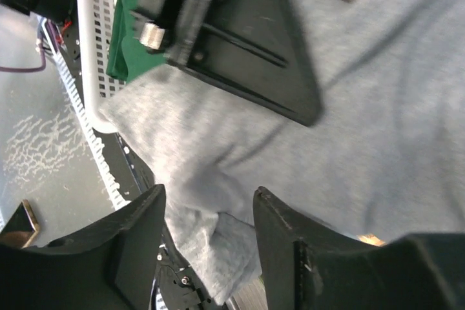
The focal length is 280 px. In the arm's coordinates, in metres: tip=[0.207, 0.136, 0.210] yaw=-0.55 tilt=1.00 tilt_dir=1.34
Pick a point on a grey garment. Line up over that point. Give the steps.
Grey garment: at (382, 171)
Spot straight below the gripper: (221, 190)
Offset right in the image ≈ 0.085 m
Offset up in the image ≈ 0.011 m
Image right, in the arm's axes = (cos(yaw), sin(yaw)) = (cos(-0.55), sin(-0.55)) = (0.853, -0.523)
Image up, in the arm's axes = (-sin(yaw), cos(yaw)) = (0.523, 0.853)
Move = offset right × image right + offset up × image up = 0.085 × (0.853, -0.523) + 0.011 × (0.523, 0.853) = (0.078, -0.035) m
Goal = tip + move = (0.207, 0.136) + (0.078, -0.035) = (0.285, 0.101) m
Length of the move = √(0.078² + (-0.035)²) = 0.085 m
Lined up to begin with (within 0.02 m)? 0.085 ≥ 0.02, so no
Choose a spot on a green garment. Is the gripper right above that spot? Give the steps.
Green garment: at (131, 61)
Spot straight below the gripper: (221, 190)
Offset right in the image ≈ -0.158 m
Offset up in the image ≈ 0.140 m
Image right, in the arm's axes = (cos(yaw), sin(yaw)) = (cos(-0.55), sin(-0.55)) = (0.853, -0.523)
Image up, in the arm's axes = (-sin(yaw), cos(yaw)) = (0.523, 0.853)
Move = offset right × image right + offset up × image up = -0.158 × (0.853, -0.523) + 0.140 × (0.523, 0.853) = (-0.062, 0.202) m
Goal = tip + move = (0.207, 0.136) + (-0.062, 0.202) = (0.145, 0.338) m
Length of the move = √((-0.062)² + 0.202²) = 0.211 m
Lined up (within 0.02 m)? 0.211 ≥ 0.02, so no
